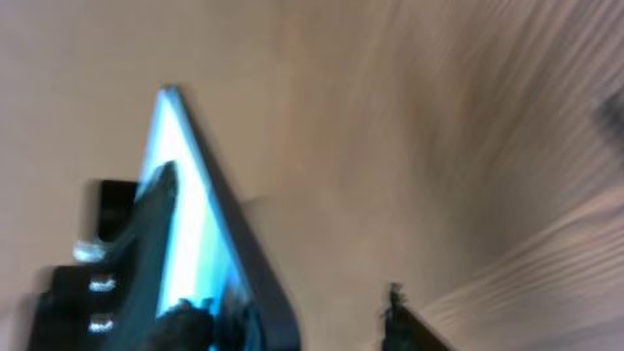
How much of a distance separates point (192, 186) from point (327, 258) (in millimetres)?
700

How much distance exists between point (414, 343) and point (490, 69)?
283mm

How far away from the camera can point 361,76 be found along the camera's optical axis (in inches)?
18.06

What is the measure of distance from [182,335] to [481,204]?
350 mm

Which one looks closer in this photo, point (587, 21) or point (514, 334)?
point (587, 21)

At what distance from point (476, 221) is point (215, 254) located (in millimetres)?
340

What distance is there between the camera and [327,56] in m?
0.50

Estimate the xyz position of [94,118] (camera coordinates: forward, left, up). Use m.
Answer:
(0.518, 0.266, 0.070)

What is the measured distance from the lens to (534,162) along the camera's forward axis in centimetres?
31.2

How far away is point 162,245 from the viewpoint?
0.14m

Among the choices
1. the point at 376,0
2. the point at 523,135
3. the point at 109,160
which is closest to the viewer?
the point at 523,135

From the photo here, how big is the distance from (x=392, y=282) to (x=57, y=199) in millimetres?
489

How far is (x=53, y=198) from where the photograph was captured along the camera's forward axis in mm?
597

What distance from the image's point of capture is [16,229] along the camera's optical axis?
609 mm

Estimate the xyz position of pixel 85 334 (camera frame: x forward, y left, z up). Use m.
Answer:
(0.187, 0.100, -0.070)

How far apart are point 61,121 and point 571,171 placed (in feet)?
1.68

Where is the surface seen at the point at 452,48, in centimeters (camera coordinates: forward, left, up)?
(33.3, -10.9, 9.9)

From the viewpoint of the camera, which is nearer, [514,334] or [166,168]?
[166,168]

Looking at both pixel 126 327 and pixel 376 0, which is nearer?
pixel 126 327

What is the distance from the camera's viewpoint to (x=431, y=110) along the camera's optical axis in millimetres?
385

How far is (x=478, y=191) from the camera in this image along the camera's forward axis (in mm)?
376

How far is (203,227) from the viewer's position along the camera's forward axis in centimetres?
11.5

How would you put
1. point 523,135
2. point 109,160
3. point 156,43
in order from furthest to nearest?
point 109,160, point 156,43, point 523,135
